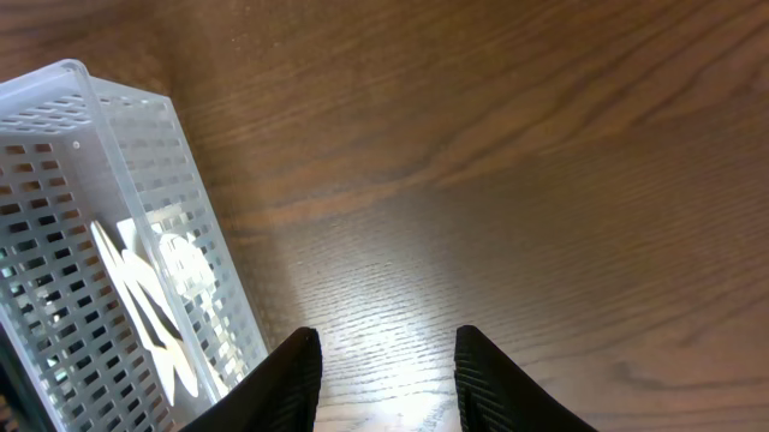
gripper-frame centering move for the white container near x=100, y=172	Left: 22.9 cm and down: 2.8 cm.
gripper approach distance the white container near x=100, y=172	22.5 cm.
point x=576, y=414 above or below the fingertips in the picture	Below.
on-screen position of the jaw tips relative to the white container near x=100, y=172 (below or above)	Below.
